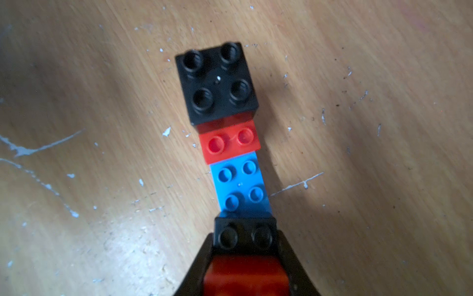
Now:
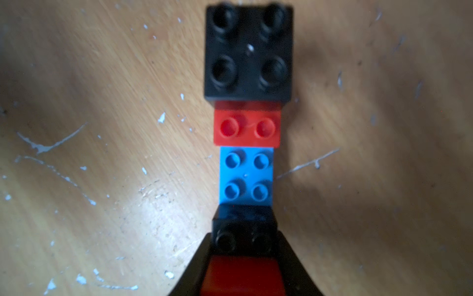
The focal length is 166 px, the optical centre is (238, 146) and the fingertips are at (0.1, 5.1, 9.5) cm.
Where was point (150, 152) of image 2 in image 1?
[151, 164]
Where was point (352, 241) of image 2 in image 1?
[335, 257]
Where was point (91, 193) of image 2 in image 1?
[75, 204]
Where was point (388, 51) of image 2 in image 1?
[357, 99]
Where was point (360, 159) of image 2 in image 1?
[340, 182]
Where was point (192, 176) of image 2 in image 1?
[190, 190]
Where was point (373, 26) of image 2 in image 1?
[346, 79]
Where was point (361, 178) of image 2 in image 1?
[341, 199]
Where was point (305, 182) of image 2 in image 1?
[296, 200]
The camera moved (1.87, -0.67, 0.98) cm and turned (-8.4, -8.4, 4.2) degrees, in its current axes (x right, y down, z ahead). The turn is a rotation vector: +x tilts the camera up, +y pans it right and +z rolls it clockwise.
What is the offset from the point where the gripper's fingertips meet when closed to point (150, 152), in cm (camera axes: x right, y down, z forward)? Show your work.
Same point in image 1: (151, 164)
Lens distortion: small
Corrected for the turn = (151, 164) rotated by (8.4, 8.4, -4.2) degrees = (181, 144)
Parallax in x = 181 - 150 = 31 px
Pixels from centre = 181 - 238 = -57 px
Depth = (focal length * move right - pixels from centre * move ahead) / parallax = (166 * 1.87 - (-57) * 0.98) / 31 = (310.42 - (-55.86)) / 31 = 366.28 / 31 = 11.8 cm
Right of the camera = (x - centre x) * depth / focal length = (150 - 238) * 11.8 / 166 = -6.3 cm
Down from the camera = (y - centre y) * depth / focal length = (152 - 146) * 11.8 / 166 = 0.4 cm
From the fingertips = (right, down, depth) - fingertips = (-6.3, 0.4, 11.8) - (0.1, 5.1, 9.5) = (-6.4, -4.7, 2.3) cm
Between the fingers? no
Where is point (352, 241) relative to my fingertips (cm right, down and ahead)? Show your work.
Same point in image 1: (335, 257)
Lens distortion: small
Corrected for the turn = (335, 257) rotated by (8.4, 8.4, -4.2) degrees = (368, 226)
Parallax in x = 368 - 352 = 16 px
Pixels from centre = 368 - 238 = 130 px
Depth = (focal length * move right - pixels from centre * move ahead) / parallax = (166 * 1.87 - 130 * 0.98) / 16 = (310.42 - 127.4) / 16 = 183.02 / 16 = 11.4 cm
Right of the camera ~ 7.9 cm
Down from the camera ~ 6.1 cm
From the fingertips = (right, down, depth) - fingertips = (7.9, 6.1, 11.4) - (0.1, 5.1, 9.5) = (7.8, 1.0, 1.9) cm
Between the fingers? no
